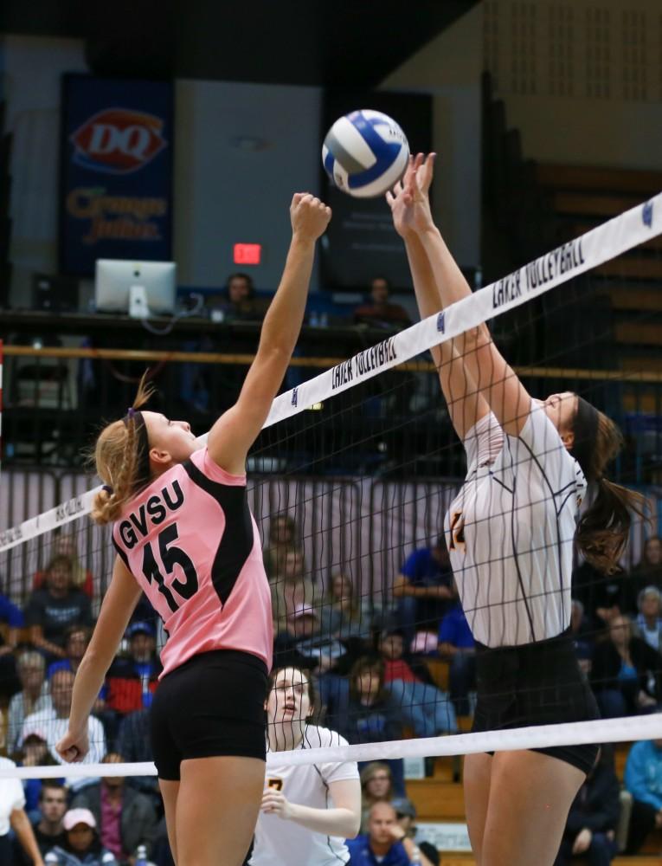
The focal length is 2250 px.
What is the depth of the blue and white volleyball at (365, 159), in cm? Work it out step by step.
Endpoints: (365, 109), (365, 198)
Actual size ≈ 27.7 cm
Size in the image = 198 - 109 = 89 px
Distance = focal length × actual size / size in the image = 2250 × 27.7 / 89 = 700.3 cm
